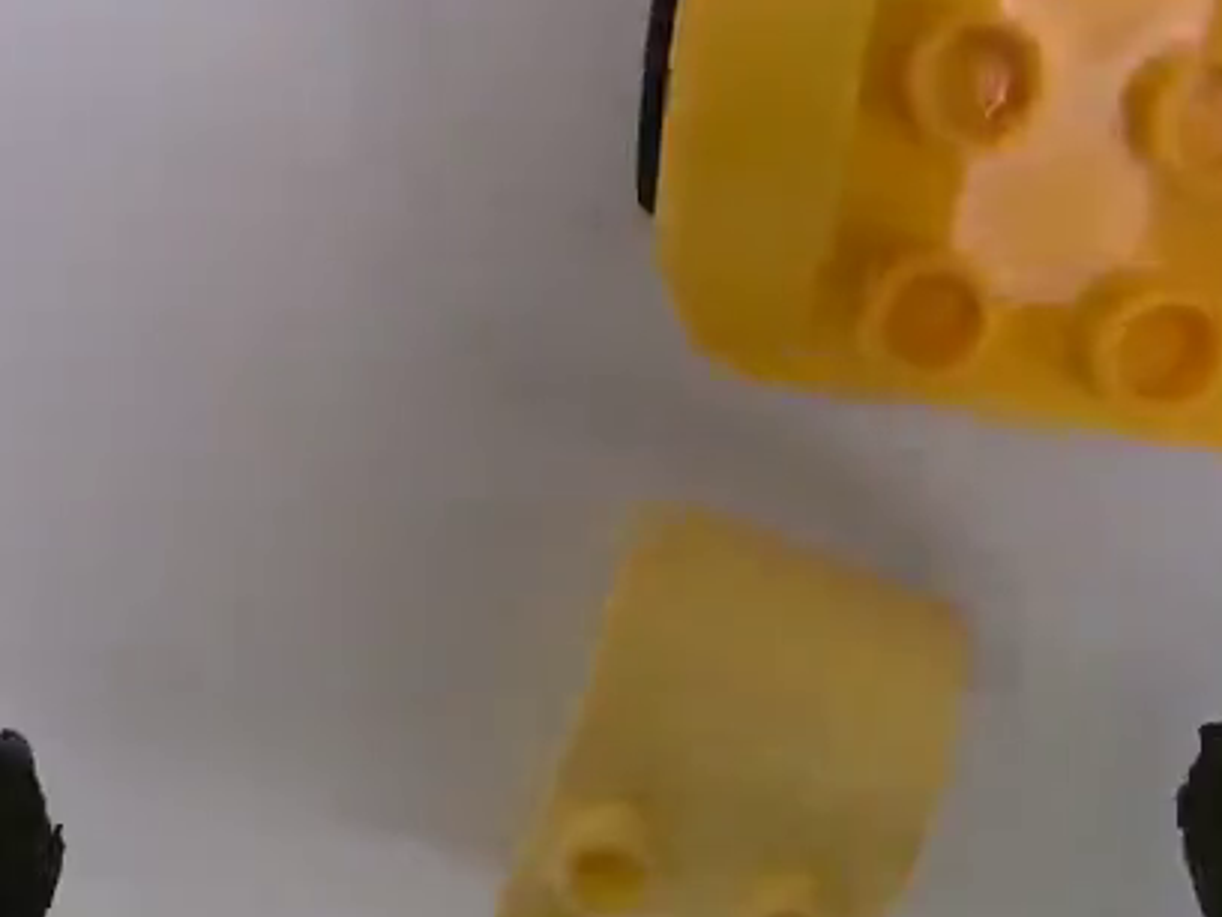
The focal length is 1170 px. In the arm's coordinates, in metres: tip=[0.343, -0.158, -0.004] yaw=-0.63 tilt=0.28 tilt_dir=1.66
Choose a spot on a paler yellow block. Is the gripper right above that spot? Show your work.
Paler yellow block: at (726, 834)
Where the gripper would land: (635, 748)
Gap right in the picture ≈ 0.008 m
Gap up in the picture ≈ -0.008 m
Picture right, in the arm's axes = (cos(yaw), sin(yaw)) = (cos(-0.63), sin(-0.63)) = (0.808, -0.589)
Picture up, in the arm's axes = (-sin(yaw), cos(yaw)) = (0.589, 0.808)
Move = gap right × picture right + gap up × picture up = 0.008 × (0.808, -0.589) + (-0.008) × (0.589, 0.808) = (0.002, -0.011) m
New position = tip + move = (0.343, -0.158) + (0.002, -0.011) = (0.345, -0.169) m
Distance to move = √(0.002² + (-0.011)²) = 0.011 m
Lined up (within 0.02 m)? 0.011 < 0.02, so yes
